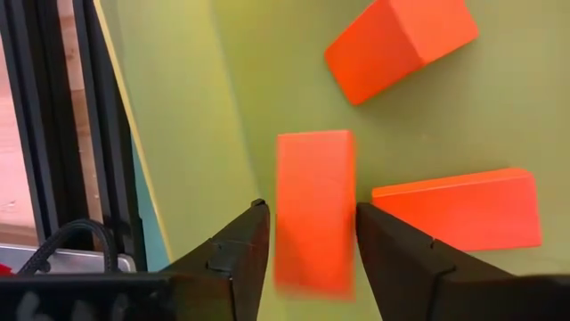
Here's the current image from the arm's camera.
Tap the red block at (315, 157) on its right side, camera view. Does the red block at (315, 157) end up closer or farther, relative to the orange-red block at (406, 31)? farther
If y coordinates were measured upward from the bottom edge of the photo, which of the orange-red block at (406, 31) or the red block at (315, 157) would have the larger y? the orange-red block
